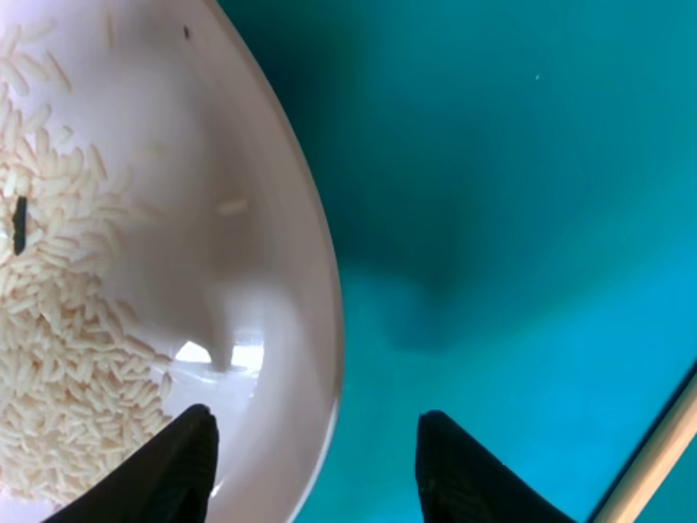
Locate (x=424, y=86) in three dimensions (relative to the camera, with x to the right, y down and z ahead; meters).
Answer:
(0.015, -0.034, 0.092)

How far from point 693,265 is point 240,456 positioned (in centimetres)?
11.2

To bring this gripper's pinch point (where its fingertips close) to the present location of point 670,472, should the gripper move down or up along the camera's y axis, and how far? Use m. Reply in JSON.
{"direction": "down", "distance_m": 0.022}

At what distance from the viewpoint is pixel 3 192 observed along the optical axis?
0.084 meters

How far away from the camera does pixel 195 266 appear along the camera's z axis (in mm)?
92

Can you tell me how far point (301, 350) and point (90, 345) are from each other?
46 millimetres

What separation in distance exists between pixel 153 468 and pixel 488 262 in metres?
0.078

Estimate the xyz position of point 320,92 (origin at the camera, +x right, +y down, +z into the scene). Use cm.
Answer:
(-0.6, -3.2, 9.0)

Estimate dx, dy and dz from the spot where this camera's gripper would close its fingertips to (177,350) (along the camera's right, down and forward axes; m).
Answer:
(-0.029, -0.015, 0.003)

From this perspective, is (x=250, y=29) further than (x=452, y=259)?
No

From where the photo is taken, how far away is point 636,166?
10.2 centimetres

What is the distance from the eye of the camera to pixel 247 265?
0.302 feet

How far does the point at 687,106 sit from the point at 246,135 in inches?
3.46

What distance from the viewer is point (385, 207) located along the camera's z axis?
100mm

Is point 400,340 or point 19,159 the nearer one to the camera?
point 19,159

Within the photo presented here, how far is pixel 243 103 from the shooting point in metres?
0.082

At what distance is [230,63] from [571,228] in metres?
0.078

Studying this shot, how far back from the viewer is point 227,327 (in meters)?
0.097

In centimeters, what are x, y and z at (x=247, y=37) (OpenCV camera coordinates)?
(-1.9, -4.1, 8.5)

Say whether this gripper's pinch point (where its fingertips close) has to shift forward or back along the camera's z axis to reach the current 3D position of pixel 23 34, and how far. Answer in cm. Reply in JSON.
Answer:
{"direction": "back", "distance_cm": 1.7}

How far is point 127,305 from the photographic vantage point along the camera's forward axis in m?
0.095

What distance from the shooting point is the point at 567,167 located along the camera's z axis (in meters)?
0.101

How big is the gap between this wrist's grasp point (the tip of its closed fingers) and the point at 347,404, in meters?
0.024
